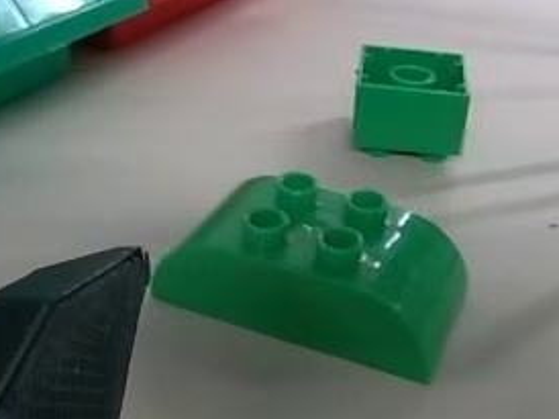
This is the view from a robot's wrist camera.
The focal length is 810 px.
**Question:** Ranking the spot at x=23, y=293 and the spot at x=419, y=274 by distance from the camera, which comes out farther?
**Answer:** The spot at x=419, y=274 is deeper.

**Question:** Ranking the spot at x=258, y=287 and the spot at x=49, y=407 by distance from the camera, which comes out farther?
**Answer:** The spot at x=258, y=287 is deeper.

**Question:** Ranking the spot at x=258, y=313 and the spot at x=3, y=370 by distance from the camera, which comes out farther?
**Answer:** The spot at x=258, y=313 is deeper.

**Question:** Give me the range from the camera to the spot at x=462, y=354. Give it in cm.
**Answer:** 16.1 centimetres, roughly.

